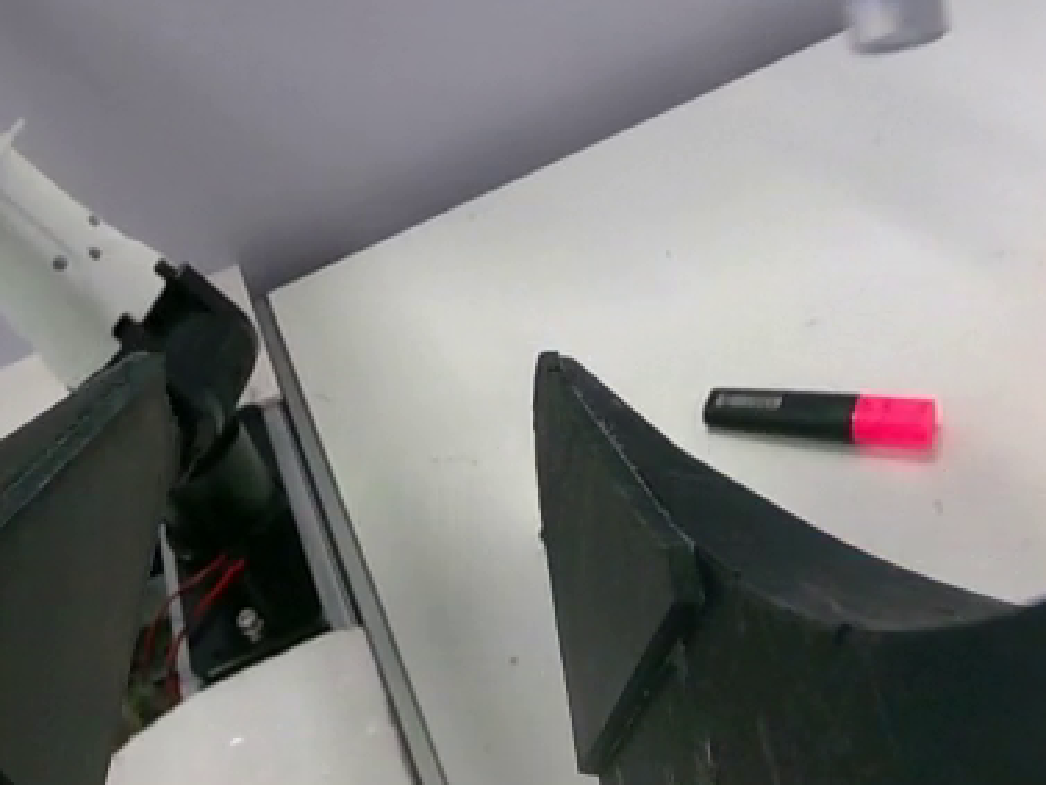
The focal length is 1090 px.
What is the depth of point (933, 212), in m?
0.64
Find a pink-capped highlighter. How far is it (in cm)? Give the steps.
Position in the image: (830, 417)
Edges: (705, 410), (938, 426)
Apparent span = sqrt((938 - 705)**2 + (426 - 410)**2) = 234 px
True span ~ 10.5 cm
Depth = focal length * true span / apparent span = 1090 * 10.5 / 234 = 48.9 cm
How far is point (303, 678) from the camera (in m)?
0.50
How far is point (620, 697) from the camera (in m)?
0.09
